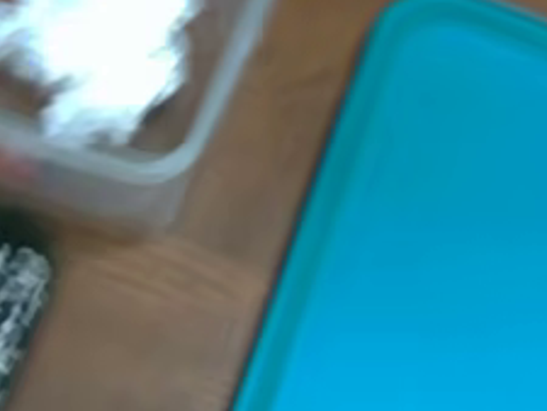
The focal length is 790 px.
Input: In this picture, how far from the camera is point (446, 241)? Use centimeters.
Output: 39.6 centimeters
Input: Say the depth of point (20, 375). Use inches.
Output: 13.9 inches
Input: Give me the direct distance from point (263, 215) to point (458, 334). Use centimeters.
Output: 11.1 centimeters
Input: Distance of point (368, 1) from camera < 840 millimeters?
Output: yes
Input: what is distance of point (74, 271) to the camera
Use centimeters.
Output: 37.4 centimeters
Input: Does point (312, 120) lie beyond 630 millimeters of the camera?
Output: no
